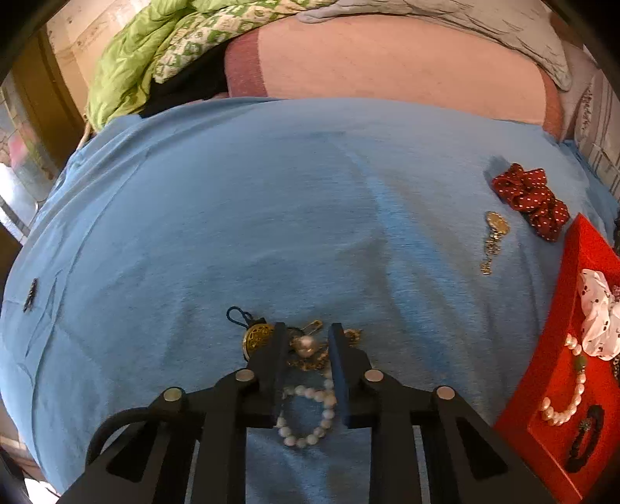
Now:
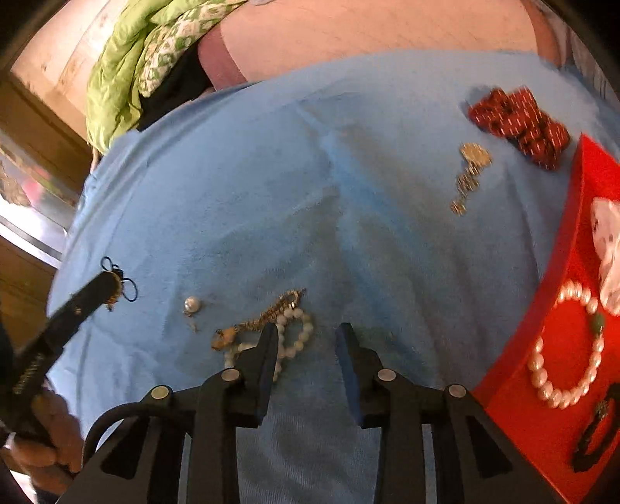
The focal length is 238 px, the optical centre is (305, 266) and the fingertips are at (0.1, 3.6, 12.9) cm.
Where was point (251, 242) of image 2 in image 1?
[288, 272]
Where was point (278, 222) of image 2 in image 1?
[320, 257]
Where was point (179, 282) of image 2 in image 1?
[189, 301]
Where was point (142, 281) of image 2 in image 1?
[132, 289]
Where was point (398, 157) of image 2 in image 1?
[435, 214]
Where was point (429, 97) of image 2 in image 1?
[458, 160]
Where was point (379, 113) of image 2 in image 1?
[415, 166]
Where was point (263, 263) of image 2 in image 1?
[303, 295]
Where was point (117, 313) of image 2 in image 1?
[94, 320]
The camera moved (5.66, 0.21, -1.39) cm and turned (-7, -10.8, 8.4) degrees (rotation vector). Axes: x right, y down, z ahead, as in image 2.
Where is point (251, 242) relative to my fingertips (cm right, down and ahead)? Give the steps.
Same point in image 1: (288, 272)
Lens distortion: small
Corrected for the turn = (288, 272) rotated by (7, 10.8, -8.4) degrees = (332, 242)
Parallax in x = 332 - 251 = 81 px
Pixels from centre = 332 - 305 = 27 px
Depth = (focal length * move right - pixels from centre * move ahead) / parallax = (238 * 5.66 - 27 * (-1.39)) / 81 = (1347.08 - (-37.53)) / 81 = 1384.61 / 81 = 17.1 cm
Right of the camera = (x - centre x) * depth / focal length = (251 - 305) * 17.1 / 238 = -3.9 cm
Down from the camera = (y - centre y) * depth / focal length = (242 - 266) * 17.1 / 238 = -1.7 cm
From the fingertips = (right, down, depth) - fingertips = (-3.9, -1.7, 17.1) - (0.1, 3.6, 12.9) = (-4.0, -5.3, 4.2) cm
Would the fingertips close on that exact spot? no
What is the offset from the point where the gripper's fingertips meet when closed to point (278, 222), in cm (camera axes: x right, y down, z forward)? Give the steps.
Same point in image 1: (320, 257)
Lens distortion: small
Corrected for the turn = (320, 257) rotated by (7, 10.8, -8.4) degrees = (363, 221)
Parallax in x = 363 - 278 = 85 px
Pixels from centre = 363 - 305 = 58 px
Depth = (focal length * move right - pixels from centre * move ahead) / parallax = (238 * 5.66 - 58 * (-1.39)) / 85 = (1347.08 - (-80.62)) / 85 = 1427.7 / 85 = 16.8 cm
Right of the camera = (x - centre x) * depth / focal length = (278 - 305) * 16.8 / 238 = -1.9 cm
Down from the camera = (y - centre y) * depth / focal length = (222 - 266) * 16.8 / 238 = -3.1 cm
From the fingertips = (right, down, depth) - fingertips = (-1.9, -3.1, 16.8) - (0.1, 3.6, 12.9) = (-2.0, -6.7, 3.9) cm
Would the fingertips close on that exact spot? no
